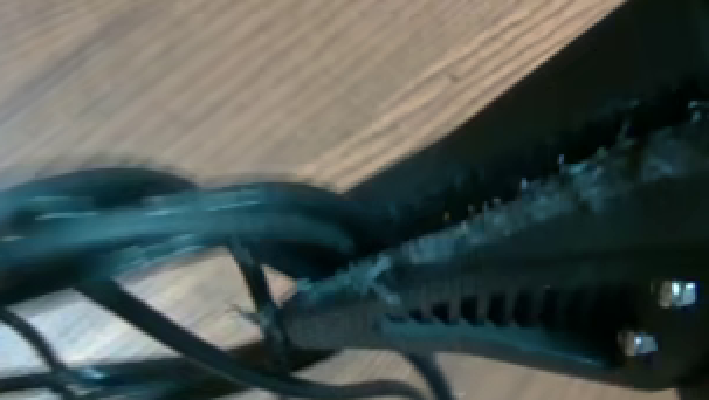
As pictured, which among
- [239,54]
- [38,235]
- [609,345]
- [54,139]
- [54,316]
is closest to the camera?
[38,235]

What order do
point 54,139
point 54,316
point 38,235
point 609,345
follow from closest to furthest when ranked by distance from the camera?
point 38,235, point 609,345, point 54,316, point 54,139

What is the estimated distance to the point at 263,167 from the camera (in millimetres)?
399

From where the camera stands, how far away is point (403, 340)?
0.132 meters

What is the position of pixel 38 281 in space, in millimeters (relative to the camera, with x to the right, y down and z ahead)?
(-43, 11, 107)

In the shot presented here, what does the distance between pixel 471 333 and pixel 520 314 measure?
0.011m

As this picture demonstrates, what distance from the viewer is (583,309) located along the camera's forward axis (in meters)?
0.136

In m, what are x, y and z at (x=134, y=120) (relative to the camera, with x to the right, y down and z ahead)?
(-0.105, -0.037, 0.382)

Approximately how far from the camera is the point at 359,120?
0.439 meters

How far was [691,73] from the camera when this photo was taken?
11.0cm

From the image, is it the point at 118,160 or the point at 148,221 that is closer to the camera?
the point at 148,221

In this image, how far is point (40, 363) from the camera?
1.022 ft

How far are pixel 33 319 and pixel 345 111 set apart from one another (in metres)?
0.200

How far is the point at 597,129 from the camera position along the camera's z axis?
0.381 feet

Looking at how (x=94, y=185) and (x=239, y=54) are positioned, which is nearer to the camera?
(x=94, y=185)

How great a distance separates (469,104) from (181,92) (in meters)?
0.179

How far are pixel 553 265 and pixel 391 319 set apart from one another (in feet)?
0.096

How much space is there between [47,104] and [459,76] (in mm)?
243

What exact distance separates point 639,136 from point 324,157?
307 mm

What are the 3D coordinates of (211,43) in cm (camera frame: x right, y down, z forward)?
(-7.5, -8.2, 42.3)

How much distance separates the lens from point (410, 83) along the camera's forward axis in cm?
46.9

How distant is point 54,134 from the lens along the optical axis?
0.362 m

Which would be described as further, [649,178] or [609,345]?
[609,345]
